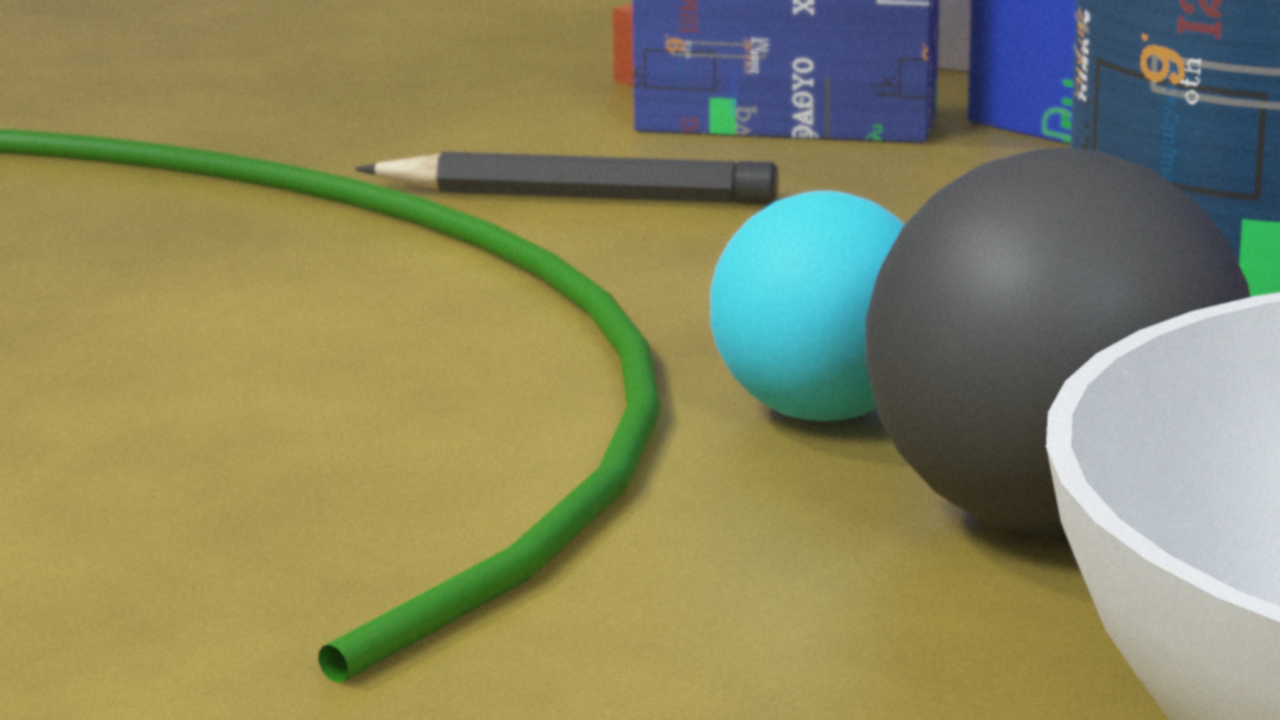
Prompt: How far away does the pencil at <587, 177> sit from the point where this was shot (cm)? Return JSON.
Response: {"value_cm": 60.4}

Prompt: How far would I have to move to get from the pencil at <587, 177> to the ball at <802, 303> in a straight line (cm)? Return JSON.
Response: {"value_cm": 15.2}

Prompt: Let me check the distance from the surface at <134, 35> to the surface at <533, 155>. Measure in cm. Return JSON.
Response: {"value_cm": 19.2}

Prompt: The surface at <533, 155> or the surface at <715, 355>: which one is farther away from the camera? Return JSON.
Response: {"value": "surface at <533, 155>"}

